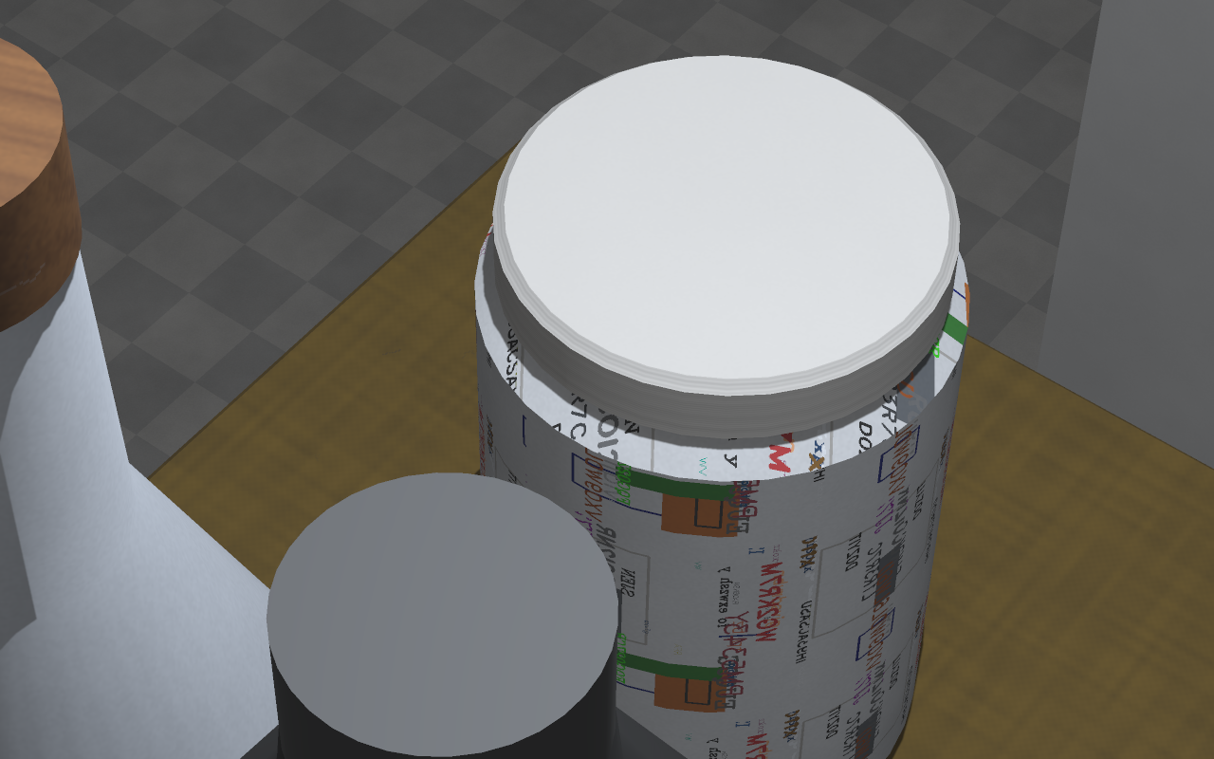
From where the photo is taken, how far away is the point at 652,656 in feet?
1.85

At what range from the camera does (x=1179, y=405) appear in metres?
1.18

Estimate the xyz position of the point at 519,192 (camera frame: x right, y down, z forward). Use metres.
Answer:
(-0.015, -0.032, 0.539)

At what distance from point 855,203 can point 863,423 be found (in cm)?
3.9

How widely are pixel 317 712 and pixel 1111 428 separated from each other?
44.7cm

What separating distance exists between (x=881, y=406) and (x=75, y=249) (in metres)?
0.23

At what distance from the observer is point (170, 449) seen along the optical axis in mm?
1582

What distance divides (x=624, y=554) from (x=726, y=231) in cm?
5.9

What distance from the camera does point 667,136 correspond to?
0.55 metres

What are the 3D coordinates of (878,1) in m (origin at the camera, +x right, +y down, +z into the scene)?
(0.156, -0.218, 1.805)

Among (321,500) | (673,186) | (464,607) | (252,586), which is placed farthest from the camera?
(321,500)

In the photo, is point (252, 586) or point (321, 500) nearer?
point (252, 586)

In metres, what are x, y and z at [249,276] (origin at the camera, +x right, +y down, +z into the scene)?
(-0.189, -0.054, 1.660)

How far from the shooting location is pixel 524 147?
546 millimetres

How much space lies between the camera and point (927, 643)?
64.8cm

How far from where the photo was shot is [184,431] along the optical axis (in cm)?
159.0

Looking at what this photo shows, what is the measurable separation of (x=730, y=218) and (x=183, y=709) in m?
0.19

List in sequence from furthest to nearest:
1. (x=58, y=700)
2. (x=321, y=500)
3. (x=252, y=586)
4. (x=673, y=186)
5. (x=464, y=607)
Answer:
1. (x=321, y=500)
2. (x=673, y=186)
3. (x=252, y=586)
4. (x=58, y=700)
5. (x=464, y=607)

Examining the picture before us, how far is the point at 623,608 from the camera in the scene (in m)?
0.56

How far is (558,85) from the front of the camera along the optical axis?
1.76m

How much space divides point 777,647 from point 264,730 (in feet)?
0.62

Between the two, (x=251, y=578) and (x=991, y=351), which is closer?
(x=251, y=578)
